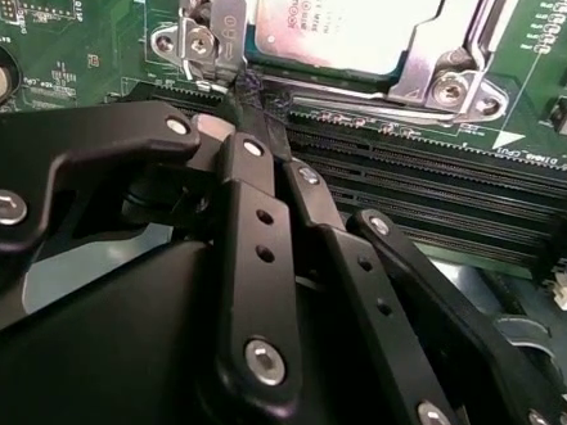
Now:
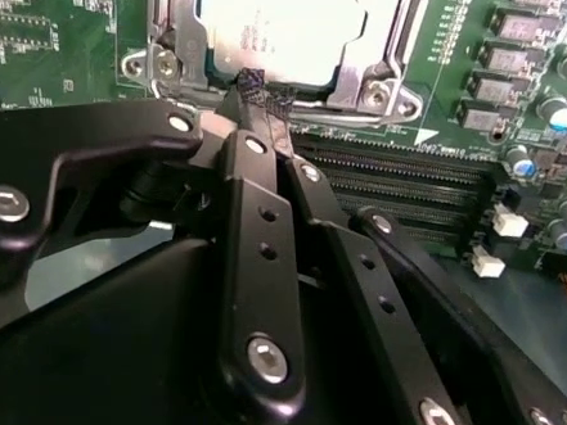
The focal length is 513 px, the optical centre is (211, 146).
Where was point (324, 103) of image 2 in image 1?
[385, 95]
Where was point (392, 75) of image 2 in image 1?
[473, 65]
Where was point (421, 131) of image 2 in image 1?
[502, 133]
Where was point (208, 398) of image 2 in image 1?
on the gripper
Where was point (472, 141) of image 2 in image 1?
out of view
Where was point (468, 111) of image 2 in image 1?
out of view
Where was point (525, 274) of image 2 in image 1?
out of view
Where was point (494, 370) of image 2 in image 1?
on the gripper
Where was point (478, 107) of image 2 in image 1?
out of view
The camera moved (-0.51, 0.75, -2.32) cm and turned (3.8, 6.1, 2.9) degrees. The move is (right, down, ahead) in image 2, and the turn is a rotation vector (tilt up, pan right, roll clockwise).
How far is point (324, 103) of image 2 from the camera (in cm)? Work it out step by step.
Match in image 1: (385, 95)
Lens distortion: small
With the camera's turn undone = (385, 95) rotated by (-3.8, -6.1, -2.9) degrees = (324, 123)
Shift in y = 123 − 103 = 20 px
Pixels from centre = 123 − 146 = -23 px
Depth = (focal length × move down − pixels from centre × move ahead) / shift = (513 × 0.75 − (-23) × (-2.32)) / 20 = (384.75 − 53.36) / 20 = 331.39 / 20 = 16.6 cm
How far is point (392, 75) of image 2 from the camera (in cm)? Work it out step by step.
Match in image 1: (473, 65)
Lens distortion: small
With the camera's turn undone = (473, 65) rotated by (-3.8, -6.1, -2.9) degrees = (402, 91)
Shift in y = 91 − 75 = 16 px
Pixels from centre = 91 − 146 = -55 px
Depth = (focal length × move down − pixels from centre × move ahead) / shift = (513 × 0.75 − (-55) × (-2.32)) / 16 = (384.75 − 127.6) / 16 = 257.15 / 16 = 16.1 cm
